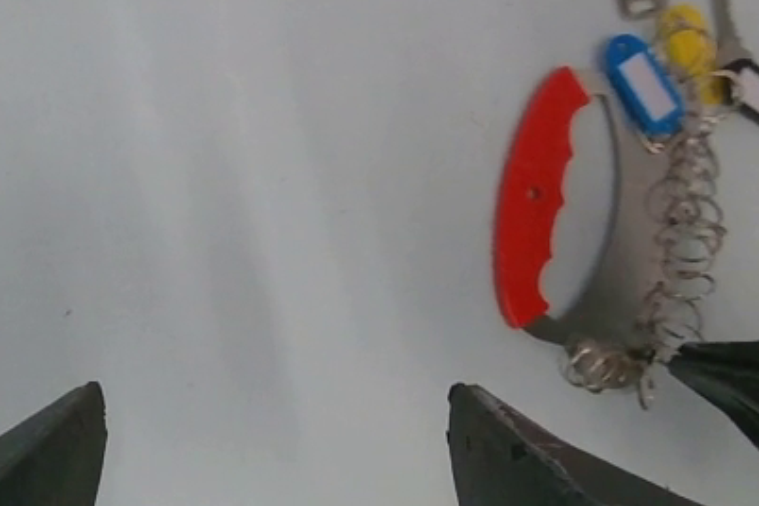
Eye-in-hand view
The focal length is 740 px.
Query: Would the blue tag near (x=644, y=87) survive a crop that discards the right half of the image?
Result: no
Query: If the blue tag near (x=644, y=87) swapped spots with whatever lies at the centre of the frame, would the centre item head right or left?
Result: right
